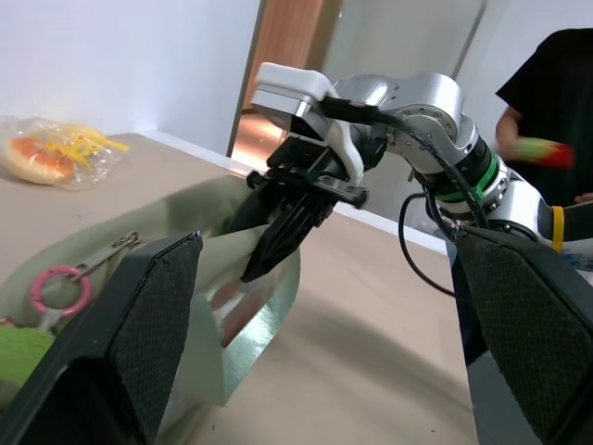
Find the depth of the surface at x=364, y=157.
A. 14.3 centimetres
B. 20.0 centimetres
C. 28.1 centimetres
C.
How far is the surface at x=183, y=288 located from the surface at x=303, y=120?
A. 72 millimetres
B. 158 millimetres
B.
